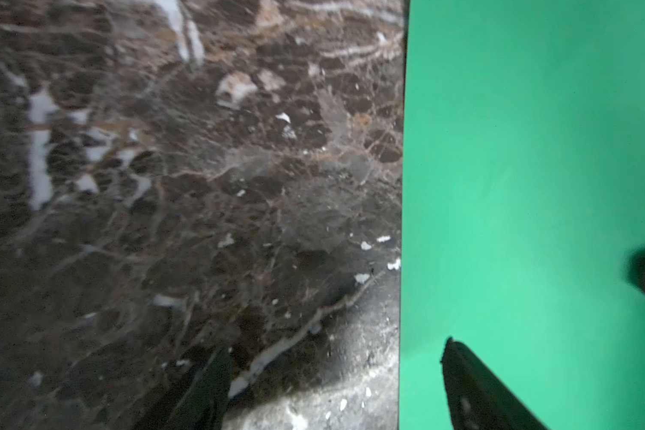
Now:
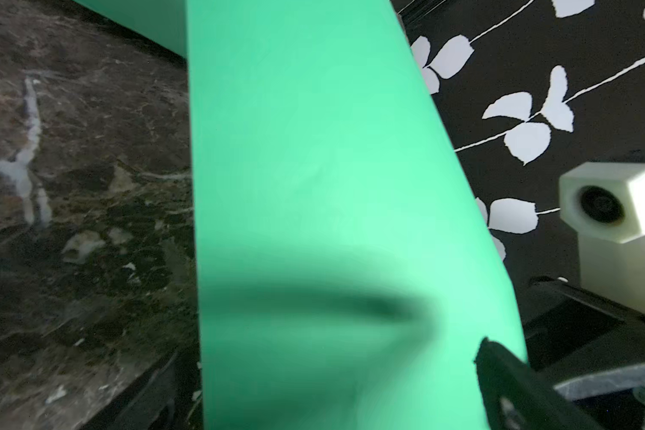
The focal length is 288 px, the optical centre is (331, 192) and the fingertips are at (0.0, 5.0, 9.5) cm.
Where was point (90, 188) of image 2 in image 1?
[237, 21]
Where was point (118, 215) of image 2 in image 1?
[268, 55]
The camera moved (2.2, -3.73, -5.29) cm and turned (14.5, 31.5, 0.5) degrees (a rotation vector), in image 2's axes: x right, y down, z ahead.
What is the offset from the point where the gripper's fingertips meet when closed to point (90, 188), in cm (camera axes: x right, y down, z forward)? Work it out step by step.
Match in image 1: (237, 21)
Lens distortion: small
Without the rotation = (237, 21) rotated by (-14.5, -31.5, -0.5) degrees = (26, 63)
Disparity in y = 63 − 188 = -125 px
Pixels from centre = 63 − 192 = -129 px
Depth = (focal length × move down − pixels from centre × move ahead) ÷ disparity = (288 × (-3.73) − (-129) × (-5.29)) ÷ (-125) = (-1074.24 − 682.41) ÷ (-125) = -1756.65 ÷ (-125) = 14.1 cm
Right of the camera = (x − centre x) × depth ÷ focal length = (90 − 331) × 14.1 ÷ 288 = -11.8 cm
Down from the camera = (y − centre y) × depth ÷ focal length = (188 − 192) × 14.1 ÷ 288 = -0.2 cm
Offset = (right, down, depth) − fingertips = (-11.8, -0.2, 14.1) − (0.0, 5.0, 9.5) = (-11.8, -5.2, 4.6) cm
Is that point where the fingertips would close? no
